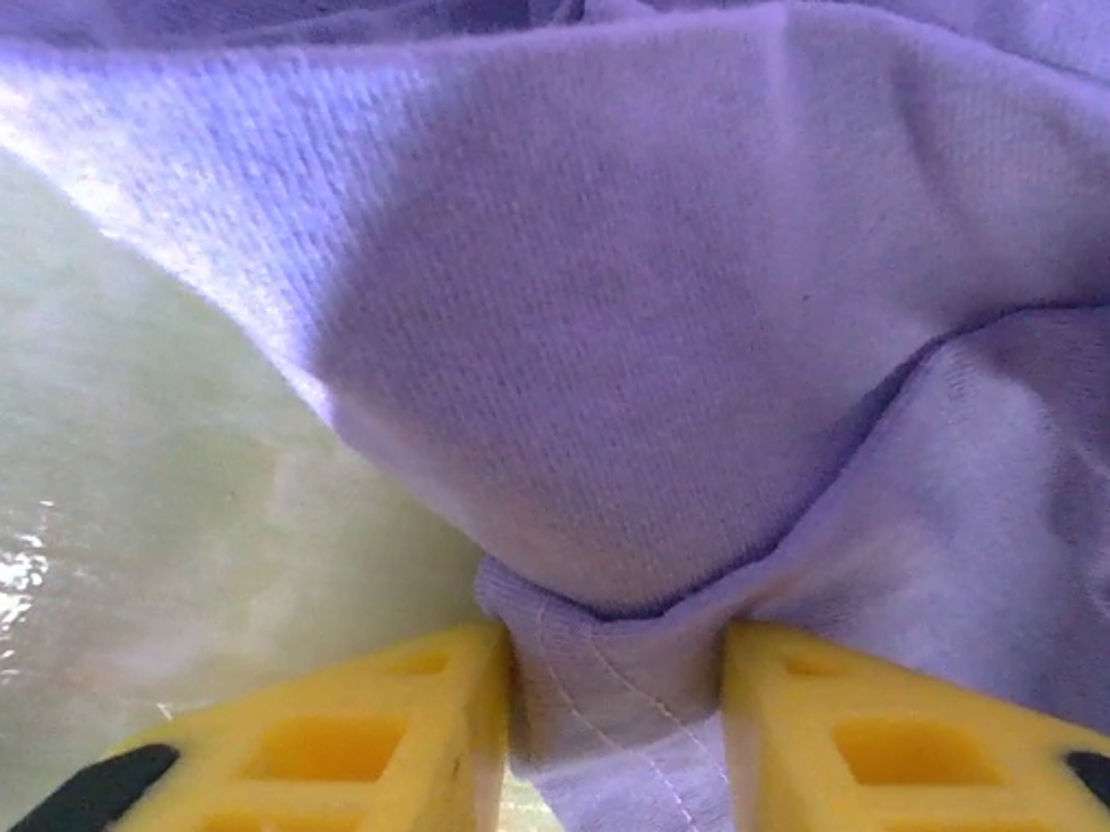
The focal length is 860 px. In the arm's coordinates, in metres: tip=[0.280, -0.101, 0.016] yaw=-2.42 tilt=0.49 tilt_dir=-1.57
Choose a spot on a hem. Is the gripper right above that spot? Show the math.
Hem: at (609, 682)
Going straight down, the gripper lands at: (614, 609)
Gap right in the picture ≈ -0.003 m
Gap up in the picture ≈ -0.002 m
Picture right, in the arm's axes = (cos(yaw), sin(yaw)) = (cos(-2.42), sin(-2.42)) = (-0.751, -0.661)
Picture up, in the arm's axes = (-sin(yaw), cos(yaw)) = (0.661, -0.751)
Move = gap right · picture right + gap up · picture up = -0.003 · (-0.751, -0.661) + (-0.002) · (0.661, -0.751) = (0.001, 0.003) m
Target = tip + move = (0.280, -0.101) + (0.001, 0.003) = (0.281, -0.098) m
Distance to move = √(0.001² + 0.003²) = 0.003 m
Lined up (within 0.02 m)? 0.003 < 0.02, so yes
